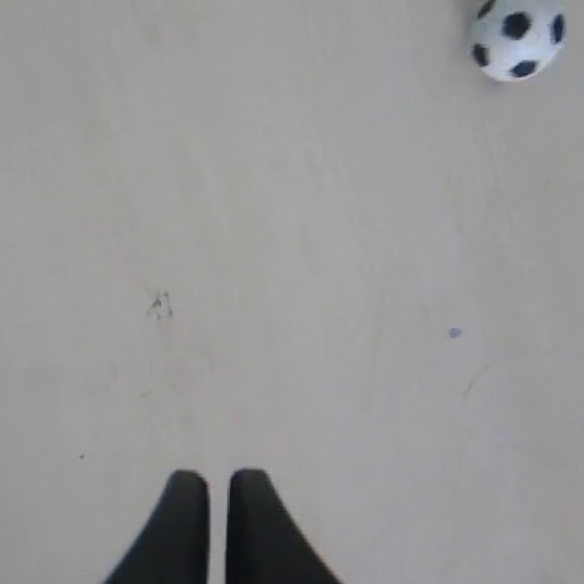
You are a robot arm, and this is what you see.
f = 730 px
Is the soccer ball located at (519, 41) located on the left relative to the gripper in this image? Yes or no?
Answer: No
If the end effector travels 32 cm straight along where it's pointed, does it stop short of the soccer ball located at (519, 41)? Yes or no?
Answer: No
Please report the up or down distance, in the wrist camera image, between the gripper's pointing line and the soccer ball located at (519, 41). I need it in centimeters. Leave out the unit. Count up as positive.
Answer: 7.6
